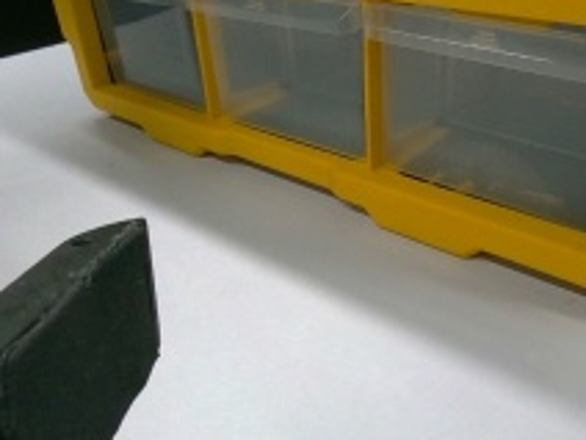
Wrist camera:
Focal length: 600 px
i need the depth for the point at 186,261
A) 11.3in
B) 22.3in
A
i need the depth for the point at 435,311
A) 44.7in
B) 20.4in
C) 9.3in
C
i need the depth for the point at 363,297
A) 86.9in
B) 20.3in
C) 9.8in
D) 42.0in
C
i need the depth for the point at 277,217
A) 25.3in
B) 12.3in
B
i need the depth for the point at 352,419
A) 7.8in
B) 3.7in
A
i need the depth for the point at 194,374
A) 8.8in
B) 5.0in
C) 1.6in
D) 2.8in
A
